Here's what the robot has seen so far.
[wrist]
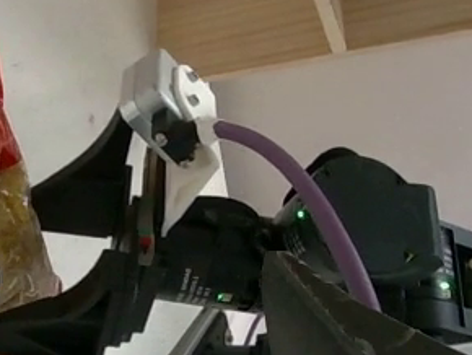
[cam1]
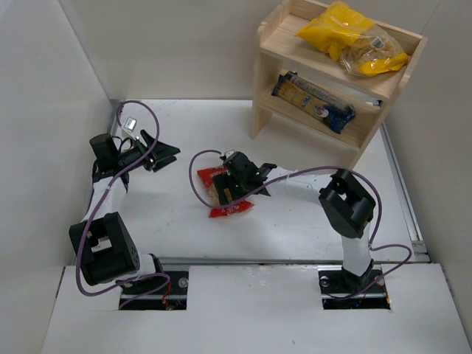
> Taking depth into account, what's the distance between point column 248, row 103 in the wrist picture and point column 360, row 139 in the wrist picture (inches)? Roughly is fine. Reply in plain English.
About 7in, straight-line.
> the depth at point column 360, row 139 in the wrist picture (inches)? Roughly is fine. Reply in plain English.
38in or so.
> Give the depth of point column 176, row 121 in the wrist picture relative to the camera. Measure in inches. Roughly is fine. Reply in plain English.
Close to 11in.
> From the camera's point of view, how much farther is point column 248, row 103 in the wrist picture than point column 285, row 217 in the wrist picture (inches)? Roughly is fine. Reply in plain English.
That's about 27in.
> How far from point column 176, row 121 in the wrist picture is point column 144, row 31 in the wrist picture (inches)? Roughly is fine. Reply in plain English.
Close to 18in.
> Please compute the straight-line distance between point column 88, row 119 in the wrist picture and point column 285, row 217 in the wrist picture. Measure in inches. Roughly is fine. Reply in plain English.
It's about 12in.
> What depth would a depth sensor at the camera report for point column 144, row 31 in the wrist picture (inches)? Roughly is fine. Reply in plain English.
I'd estimate 28in.
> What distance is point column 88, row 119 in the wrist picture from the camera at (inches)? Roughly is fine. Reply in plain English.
22in.
